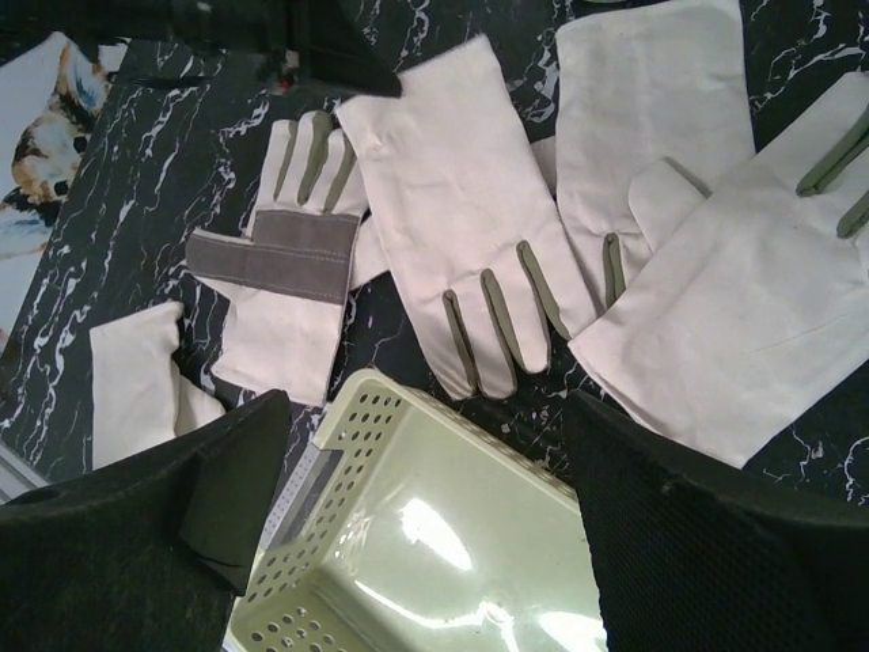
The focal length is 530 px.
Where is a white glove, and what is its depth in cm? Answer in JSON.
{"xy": [653, 75], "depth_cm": 38.1}
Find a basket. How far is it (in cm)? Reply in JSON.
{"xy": [436, 542], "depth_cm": 39.3}
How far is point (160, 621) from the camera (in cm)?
7.9
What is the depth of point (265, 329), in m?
0.470
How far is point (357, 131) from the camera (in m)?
0.418
